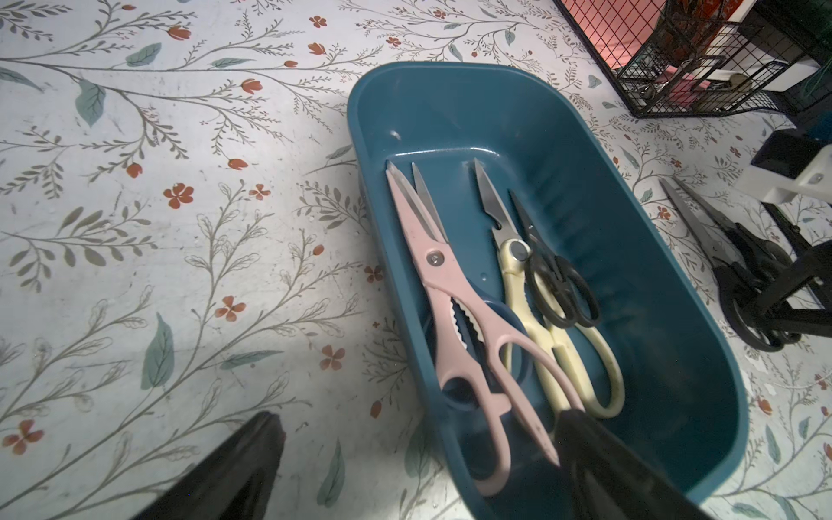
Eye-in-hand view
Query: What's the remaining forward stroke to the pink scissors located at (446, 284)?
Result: It's 9.0cm.
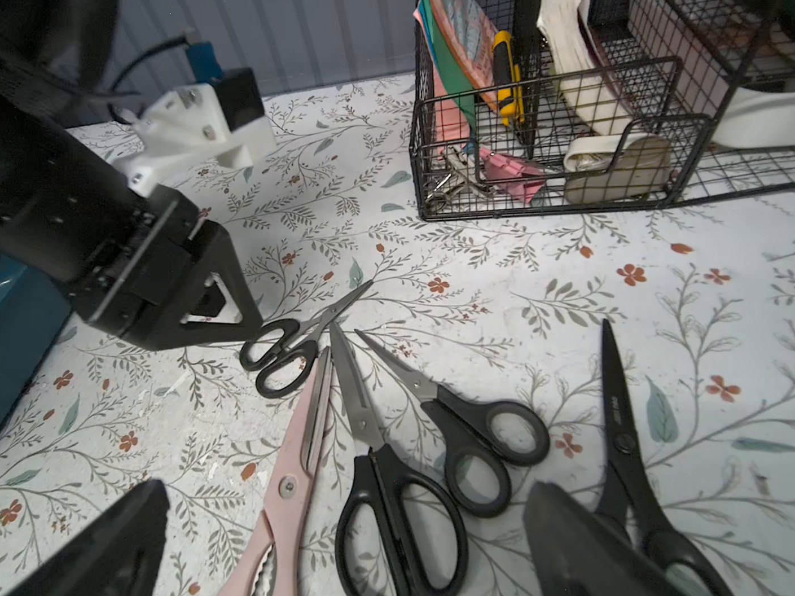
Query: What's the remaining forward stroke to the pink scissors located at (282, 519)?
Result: It's 7.7cm.
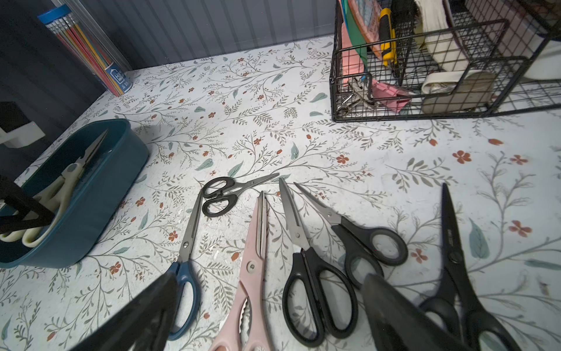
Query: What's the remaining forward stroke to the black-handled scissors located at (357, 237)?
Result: It's 9.5cm.
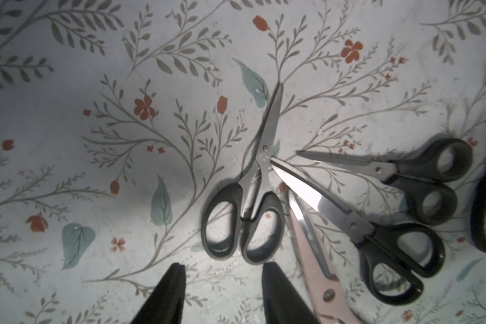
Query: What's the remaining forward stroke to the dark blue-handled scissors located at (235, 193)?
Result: It's 4.3cm.
